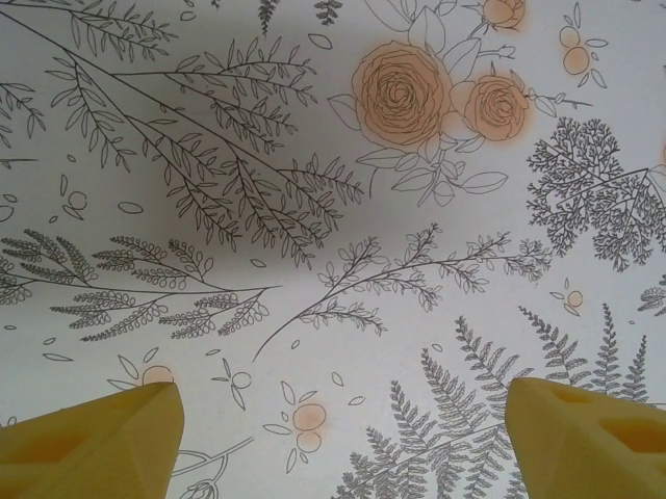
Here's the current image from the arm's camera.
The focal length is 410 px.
Could you estimate how far the spot at pixel (207, 308) is from the camera (cm)? Return JSON.
=> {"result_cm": 14.6}
the spot at pixel (203, 209) vs the spot at pixel (614, 232), which is further away
Return JSON.
=> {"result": "spot at pixel (614, 232)"}
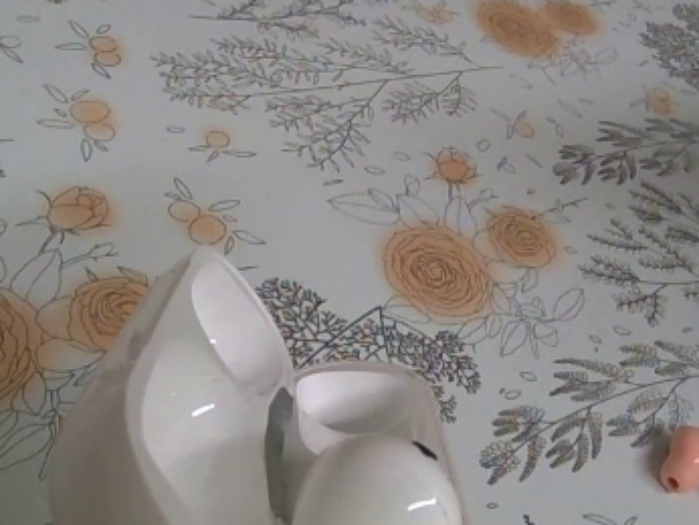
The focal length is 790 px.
Could you estimate how far the spot at pixel (447, 243) is from the camera (cm)? Return JSON.
=> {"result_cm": 27.8}
the spot at pixel (207, 328) vs the spot at pixel (481, 332), which is further away
Return JSON.
=> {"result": "spot at pixel (481, 332)"}
